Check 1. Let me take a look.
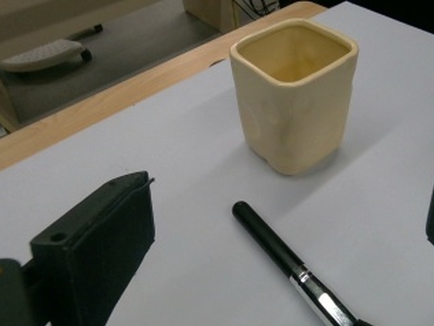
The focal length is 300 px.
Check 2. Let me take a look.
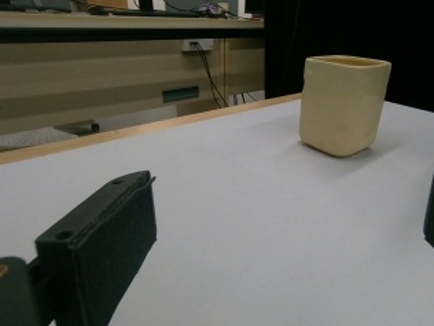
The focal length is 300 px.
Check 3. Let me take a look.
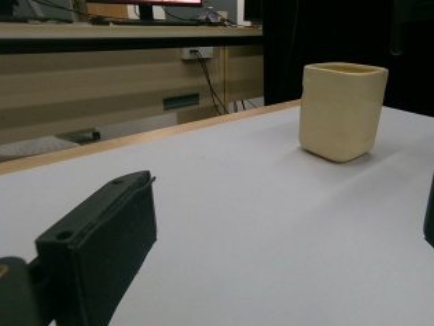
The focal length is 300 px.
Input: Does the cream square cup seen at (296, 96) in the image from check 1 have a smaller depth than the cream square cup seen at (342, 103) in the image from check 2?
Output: Yes.
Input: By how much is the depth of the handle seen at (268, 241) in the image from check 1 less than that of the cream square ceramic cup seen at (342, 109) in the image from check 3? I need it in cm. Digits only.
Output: 9.9
